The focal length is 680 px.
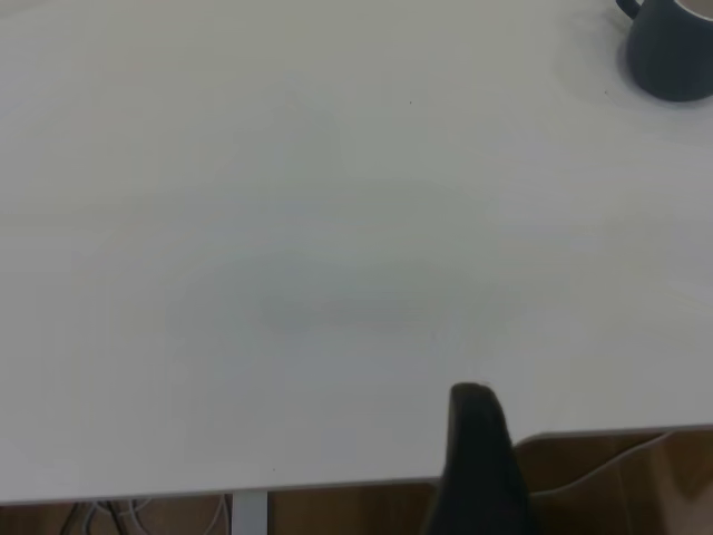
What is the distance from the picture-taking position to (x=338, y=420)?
466 millimetres

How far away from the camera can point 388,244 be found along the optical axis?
1.717ft

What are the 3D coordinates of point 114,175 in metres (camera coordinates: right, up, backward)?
(-0.202, 0.081, -0.554)

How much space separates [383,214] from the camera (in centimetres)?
53.4

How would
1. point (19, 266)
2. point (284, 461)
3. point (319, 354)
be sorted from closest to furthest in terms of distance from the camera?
1. point (284, 461)
2. point (319, 354)
3. point (19, 266)

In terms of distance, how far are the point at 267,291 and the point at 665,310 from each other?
0.29 m

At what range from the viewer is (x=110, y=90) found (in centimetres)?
59.1

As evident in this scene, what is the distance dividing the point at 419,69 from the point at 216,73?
17.6 centimetres

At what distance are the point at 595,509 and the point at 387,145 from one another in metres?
1.21

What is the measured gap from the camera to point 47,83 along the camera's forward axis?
596mm

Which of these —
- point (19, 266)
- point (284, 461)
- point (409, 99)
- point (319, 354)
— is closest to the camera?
point (284, 461)

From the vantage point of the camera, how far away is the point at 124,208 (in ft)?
1.77

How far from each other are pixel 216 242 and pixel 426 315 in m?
0.17

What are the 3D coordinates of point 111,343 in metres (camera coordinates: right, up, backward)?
(-0.181, -0.049, -0.493)

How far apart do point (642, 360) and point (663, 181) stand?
15.3cm

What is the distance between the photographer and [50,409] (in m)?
0.47

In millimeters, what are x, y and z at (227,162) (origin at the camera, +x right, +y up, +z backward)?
(-111, 93, -558)

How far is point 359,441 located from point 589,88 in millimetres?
354

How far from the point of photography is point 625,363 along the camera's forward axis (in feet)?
1.57

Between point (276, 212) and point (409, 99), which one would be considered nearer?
point (276, 212)

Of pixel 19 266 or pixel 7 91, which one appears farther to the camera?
pixel 7 91

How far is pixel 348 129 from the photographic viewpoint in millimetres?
569
